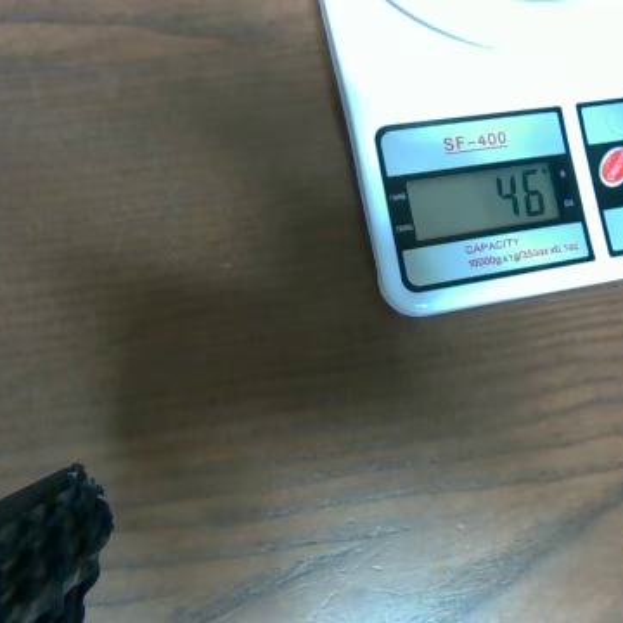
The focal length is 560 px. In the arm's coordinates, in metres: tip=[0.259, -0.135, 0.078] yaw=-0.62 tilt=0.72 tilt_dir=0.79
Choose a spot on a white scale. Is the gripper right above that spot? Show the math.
White scale: at (554, 128)
Spot straight below the gripper: (333, 486)
Error right in the image ≈ 0.072 m
Error up in the image ≈ 0.120 m
Image right, in the arm's axes = (cos(yaw), sin(yaw)) = (cos(-0.62), sin(-0.62)) = (0.814, -0.581)
Image up, in the arm's axes = (-sin(yaw), cos(yaw)) = (0.581, 0.814)
Move = error right * image right + error up * image up = 0.072 * (0.814, -0.581) + 0.120 * (0.581, 0.814) = (0.128, 0.056) m
Target = tip + move = (0.259, -0.135) + (0.128, 0.056) = (0.387, -0.079) m
Distance to move = sqrt(0.128^2 + 0.056^2) = 0.140 m
Lined up (within 0.02 m)? 0.140 >= 0.02, so no
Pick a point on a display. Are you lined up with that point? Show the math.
Display: at (488, 199)
Spot straight below the gripper: (333, 486)
Error right in the image ≈ 0.048 m
Error up in the image ≈ 0.093 m
Image right, in the arm's axes = (cos(yaw), sin(yaw)) = (cos(-0.62), sin(-0.62)) = (0.814, -0.581)
Image up, in the arm's axes = (-sin(yaw), cos(yaw)) = (0.581, 0.814)
Move = error right * image right + error up * image up = 0.048 * (0.814, -0.581) + 0.093 * (0.581, 0.814) = (0.093, 0.048) m
Target = tip + move = (0.259, -0.135) + (0.093, 0.048) = (0.352, -0.087) m
Distance to move = sqrt(0.093^2 + 0.048^2) = 0.105 m
Lined up (within 0.02 m)? 0.105 >= 0.02, so no
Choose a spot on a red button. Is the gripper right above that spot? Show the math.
Red button: at (616, 166)
Spot straight below the gripper: (333, 486)
Error right in the image ≈ 0.095 m
Error up in the image ≈ 0.108 m
Image right, in the arm's axes = (cos(yaw), sin(yaw)) = (cos(-0.62), sin(-0.62)) = (0.814, -0.581)
Image up, in the arm's axes = (-sin(yaw), cos(yaw)) = (0.581, 0.814)
Move = error right * image right + error up * image up = 0.095 * (0.814, -0.581) + 0.108 * (0.581, 0.814) = (0.140, 0.033) m
Target = tip + move = (0.259, -0.135) + (0.140, 0.033) = (0.399, -0.102) m
Distance to move = sqrt(0.140^2 + 0.033^2) = 0.144 m
Lined up (within 0.02 m)? 0.144 >= 0.02, so no
